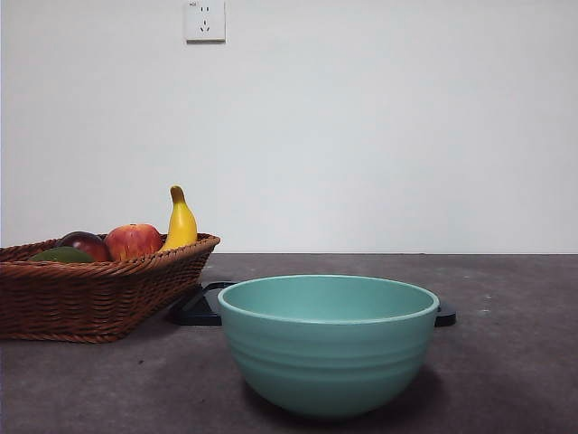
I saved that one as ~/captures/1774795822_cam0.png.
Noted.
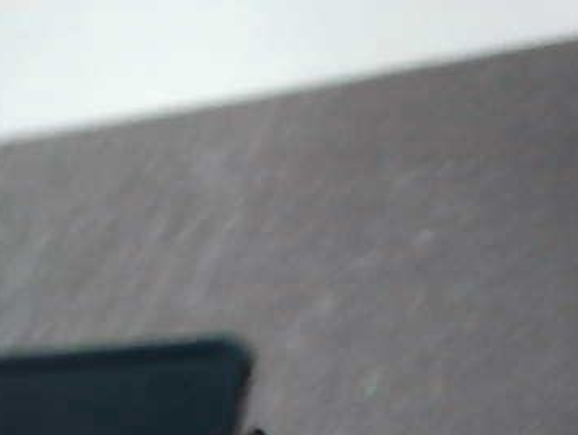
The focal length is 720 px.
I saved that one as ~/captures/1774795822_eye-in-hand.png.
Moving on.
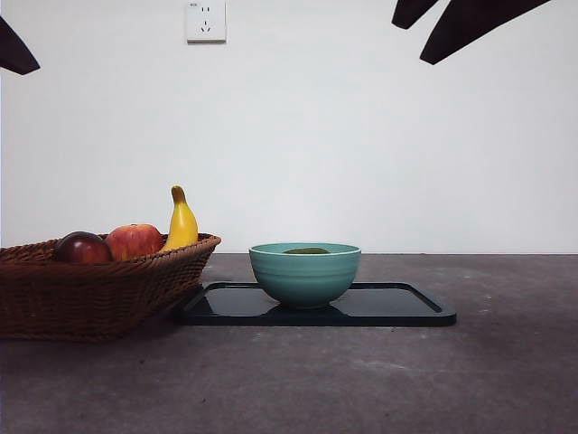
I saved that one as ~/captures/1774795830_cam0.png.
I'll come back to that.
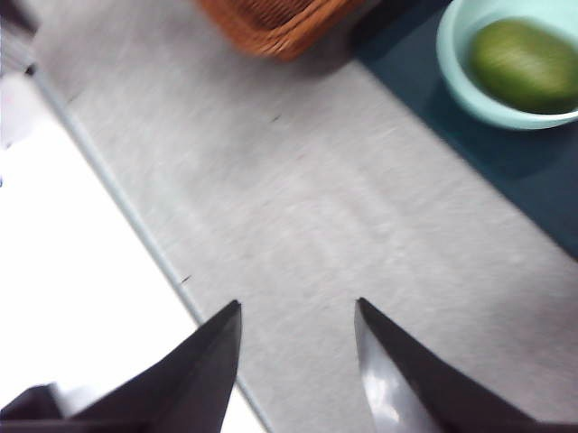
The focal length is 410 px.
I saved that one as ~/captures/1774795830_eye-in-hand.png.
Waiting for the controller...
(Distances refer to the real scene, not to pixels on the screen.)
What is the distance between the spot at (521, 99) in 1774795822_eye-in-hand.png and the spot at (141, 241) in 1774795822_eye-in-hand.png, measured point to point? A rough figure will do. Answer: 33cm
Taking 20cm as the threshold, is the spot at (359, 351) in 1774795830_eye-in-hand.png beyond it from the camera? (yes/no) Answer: No
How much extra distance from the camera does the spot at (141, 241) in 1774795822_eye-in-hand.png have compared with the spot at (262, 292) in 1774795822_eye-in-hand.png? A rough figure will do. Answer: 9cm
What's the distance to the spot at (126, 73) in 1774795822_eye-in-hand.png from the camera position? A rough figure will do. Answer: 76cm
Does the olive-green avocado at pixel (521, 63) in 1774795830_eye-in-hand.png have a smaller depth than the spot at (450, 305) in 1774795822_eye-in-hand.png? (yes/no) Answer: Yes
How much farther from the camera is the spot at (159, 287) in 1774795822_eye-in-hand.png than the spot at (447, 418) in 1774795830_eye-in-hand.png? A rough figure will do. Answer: 46cm
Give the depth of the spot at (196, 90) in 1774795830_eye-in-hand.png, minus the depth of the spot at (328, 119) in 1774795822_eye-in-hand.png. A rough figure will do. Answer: -29cm
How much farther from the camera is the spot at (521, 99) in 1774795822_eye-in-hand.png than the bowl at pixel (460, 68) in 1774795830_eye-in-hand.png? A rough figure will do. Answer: 31cm
